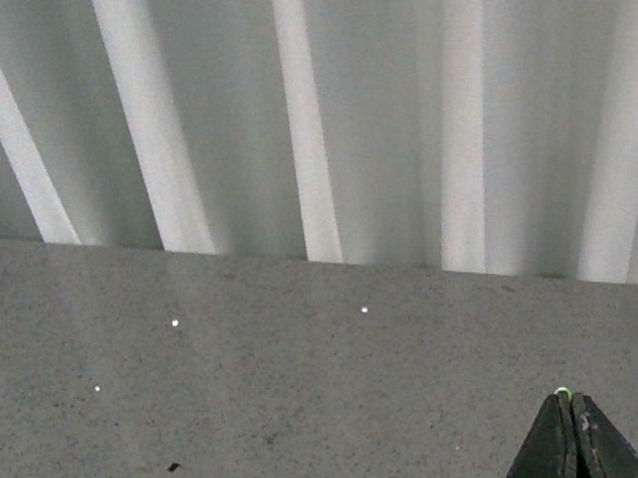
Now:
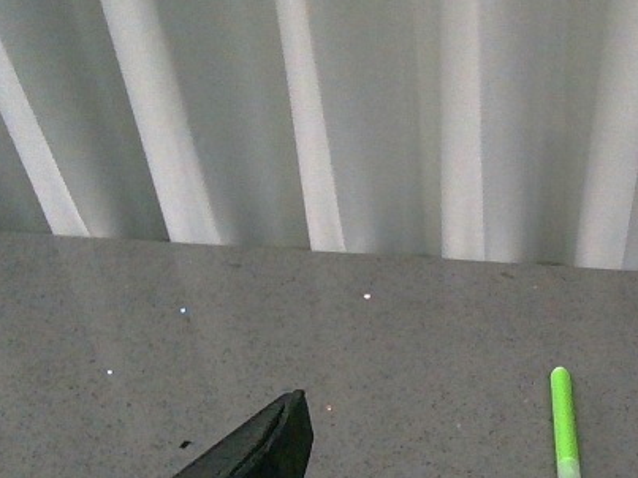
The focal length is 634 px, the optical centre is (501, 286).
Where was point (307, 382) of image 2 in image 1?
[302, 400]
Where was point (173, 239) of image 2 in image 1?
[166, 248]
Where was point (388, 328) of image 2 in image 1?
[386, 343]
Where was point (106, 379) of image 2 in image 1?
[94, 396]
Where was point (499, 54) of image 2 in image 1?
[502, 63]
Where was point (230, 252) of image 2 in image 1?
[224, 262]
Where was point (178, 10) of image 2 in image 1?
[172, 14]
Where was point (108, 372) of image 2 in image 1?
[96, 389]
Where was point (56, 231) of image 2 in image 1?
[46, 239]
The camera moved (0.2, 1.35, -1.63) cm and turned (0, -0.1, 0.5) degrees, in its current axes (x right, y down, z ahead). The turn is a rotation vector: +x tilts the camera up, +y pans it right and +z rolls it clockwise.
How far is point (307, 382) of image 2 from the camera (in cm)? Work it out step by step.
Match in image 1: (302, 400)
Lens distortion: small
Corrected for the turn = (302, 400) rotated by (0, 0.1, -0.5) degrees = (304, 402)
Parallax in y = 402 - 382 = 20 px
Pixels from centre = 402 - 286 = 116 px
Depth = (focal length * move down - pixels from centre * move ahead) / parallax = (634 * 1.35 - 116 * (-1.63)) / 20 = (855.9 - (-189.08)) / 20 = 1044.98 / 20 = 52.2 cm
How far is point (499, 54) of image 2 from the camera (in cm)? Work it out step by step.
Match in image 1: (502, 63)
Lens distortion: small
Corrected for the turn = (502, 63) rotated by (0, 0.1, -0.5) degrees = (501, 63)
Parallax in y = 63 - 54 = 9 px, too small to triangulate
Estimated depth ~ 56.2 cm
